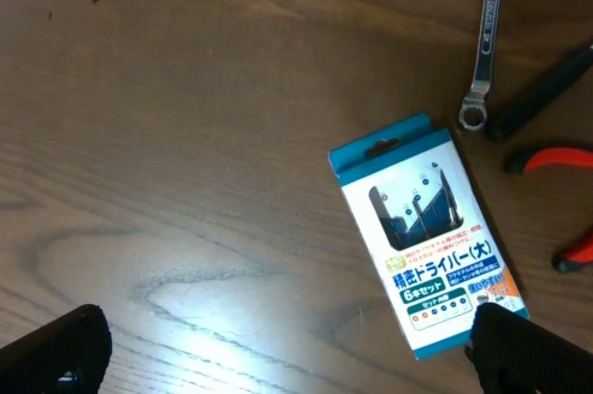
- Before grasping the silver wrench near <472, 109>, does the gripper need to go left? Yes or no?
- no
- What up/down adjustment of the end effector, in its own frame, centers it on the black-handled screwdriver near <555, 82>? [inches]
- 1.3 in up
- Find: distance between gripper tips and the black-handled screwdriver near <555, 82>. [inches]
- 10.3 in
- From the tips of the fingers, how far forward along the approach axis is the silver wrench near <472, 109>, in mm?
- 193 mm
